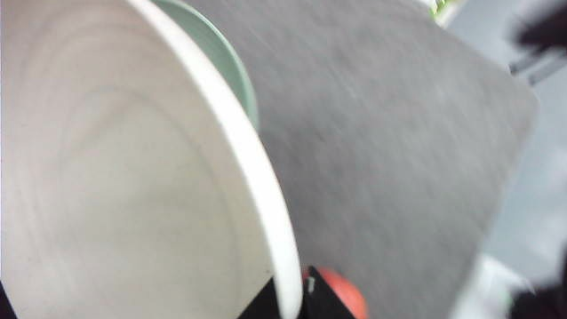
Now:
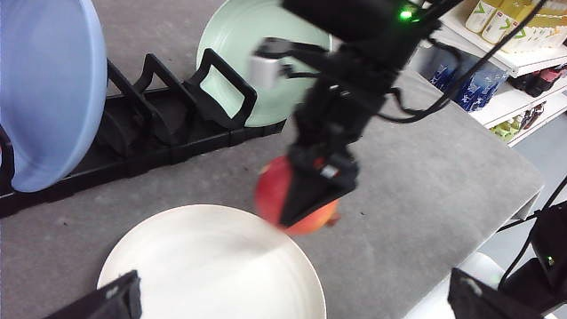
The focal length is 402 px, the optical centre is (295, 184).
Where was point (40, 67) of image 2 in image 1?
out of view
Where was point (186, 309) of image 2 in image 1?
out of view
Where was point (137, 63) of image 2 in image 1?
out of view
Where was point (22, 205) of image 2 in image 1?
out of view
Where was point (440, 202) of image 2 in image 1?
[430, 205]
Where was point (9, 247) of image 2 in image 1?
out of view
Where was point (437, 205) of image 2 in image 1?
[428, 213]
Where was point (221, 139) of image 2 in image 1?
hidden
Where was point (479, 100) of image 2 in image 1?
out of view
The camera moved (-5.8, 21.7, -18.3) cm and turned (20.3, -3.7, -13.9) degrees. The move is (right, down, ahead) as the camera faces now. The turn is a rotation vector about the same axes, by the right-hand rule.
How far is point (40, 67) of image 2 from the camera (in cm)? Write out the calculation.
Same point in image 1: out of view, so can't triangulate
Depth ≈ 37.1 cm
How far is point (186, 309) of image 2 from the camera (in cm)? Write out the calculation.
Same point in image 1: out of view, so can't triangulate
Depth ≈ 36.0 cm
